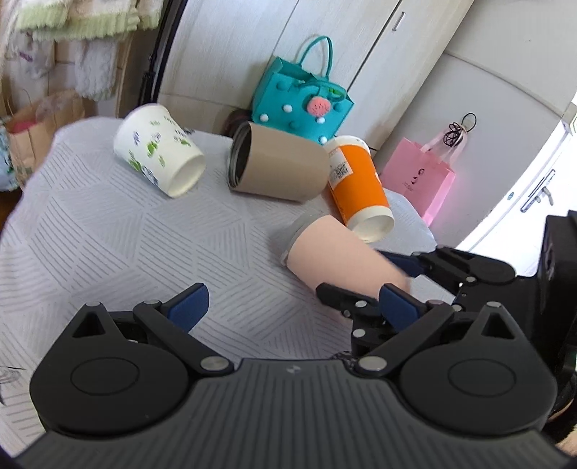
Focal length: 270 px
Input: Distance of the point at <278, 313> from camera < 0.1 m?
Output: no
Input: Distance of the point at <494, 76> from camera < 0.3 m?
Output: no
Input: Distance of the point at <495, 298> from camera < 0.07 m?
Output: no
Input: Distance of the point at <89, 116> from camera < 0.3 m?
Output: no
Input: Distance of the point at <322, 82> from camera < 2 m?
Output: yes
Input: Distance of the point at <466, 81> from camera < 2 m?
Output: yes
